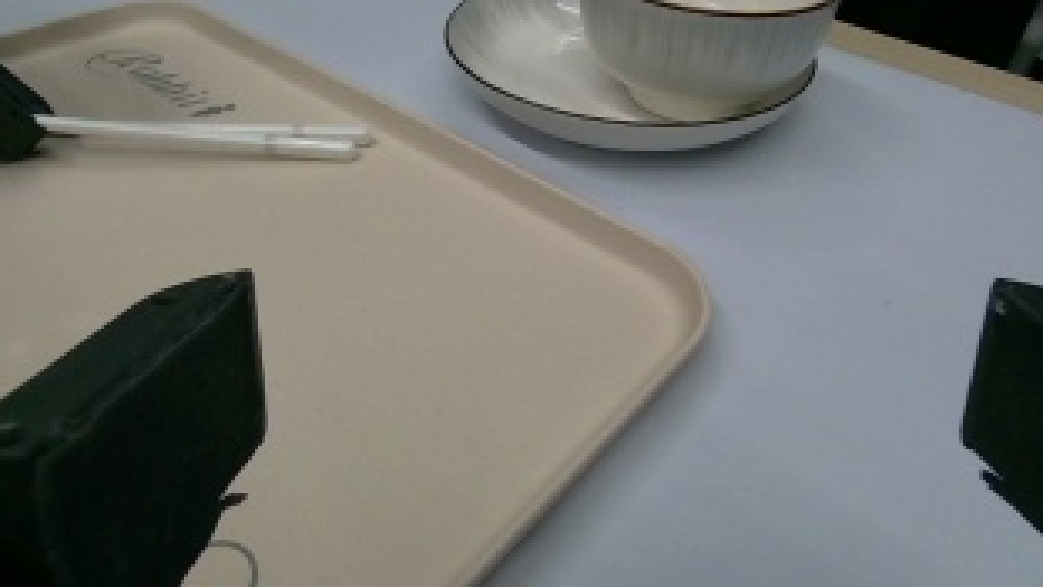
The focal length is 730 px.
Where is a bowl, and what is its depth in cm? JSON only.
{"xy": [709, 41], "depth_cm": 28.4}
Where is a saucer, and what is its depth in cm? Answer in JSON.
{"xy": [518, 48], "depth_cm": 38.2}
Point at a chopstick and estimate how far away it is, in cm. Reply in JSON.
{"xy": [306, 142], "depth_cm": 31.4}
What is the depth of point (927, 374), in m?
0.235
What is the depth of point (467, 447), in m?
0.208
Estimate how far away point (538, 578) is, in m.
0.182
